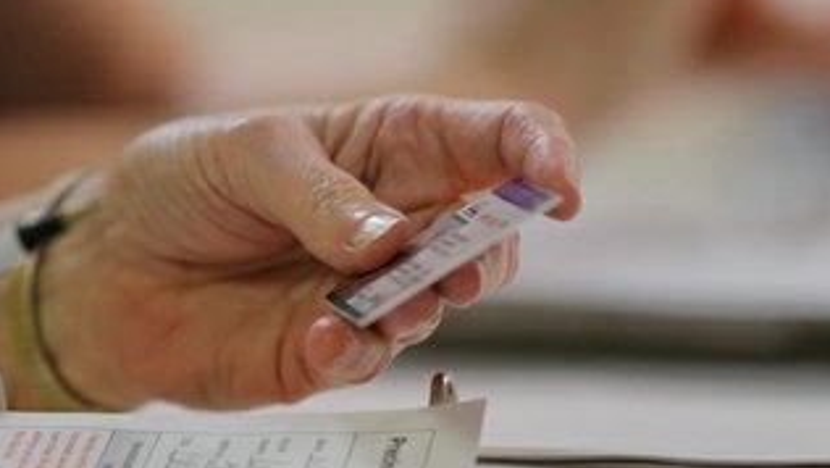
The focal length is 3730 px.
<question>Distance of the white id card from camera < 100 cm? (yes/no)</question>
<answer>yes</answer>
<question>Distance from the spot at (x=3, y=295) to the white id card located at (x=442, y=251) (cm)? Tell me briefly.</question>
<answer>Around 16.2 cm, point to point.</answer>
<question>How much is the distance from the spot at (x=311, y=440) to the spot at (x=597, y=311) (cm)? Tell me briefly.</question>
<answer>41.5 cm or so.</answer>
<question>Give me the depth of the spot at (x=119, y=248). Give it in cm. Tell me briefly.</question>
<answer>The spot at (x=119, y=248) sits about 95.7 cm away.</answer>
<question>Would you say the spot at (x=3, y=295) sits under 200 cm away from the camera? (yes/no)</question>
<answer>yes</answer>
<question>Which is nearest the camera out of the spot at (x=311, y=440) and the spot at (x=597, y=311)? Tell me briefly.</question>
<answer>The spot at (x=311, y=440) sits closer.</answer>
